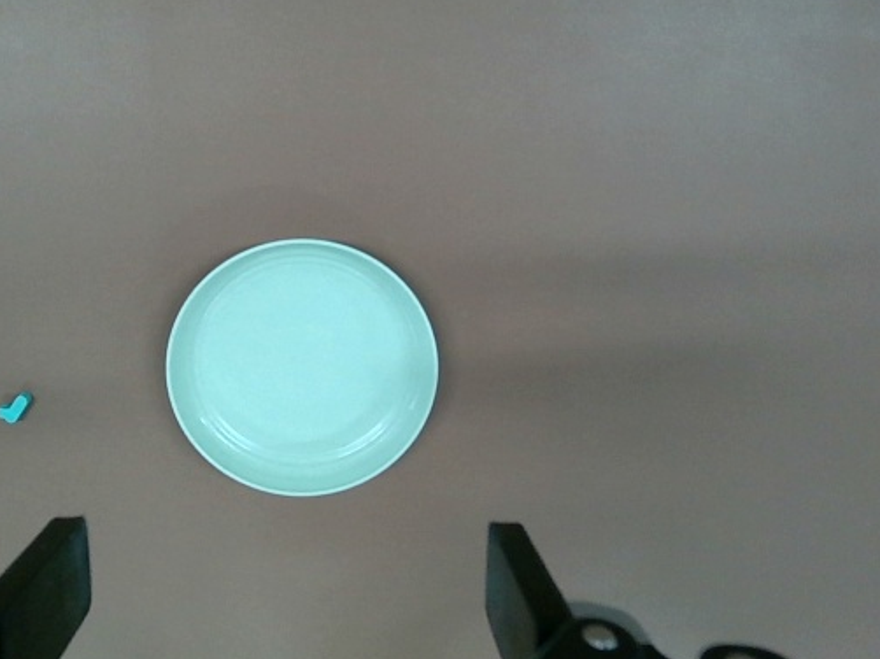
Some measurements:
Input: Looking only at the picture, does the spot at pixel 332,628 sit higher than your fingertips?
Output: no
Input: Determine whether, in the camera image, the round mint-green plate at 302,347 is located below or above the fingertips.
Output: above
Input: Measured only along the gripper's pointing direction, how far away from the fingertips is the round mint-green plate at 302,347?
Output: 0.346 meters
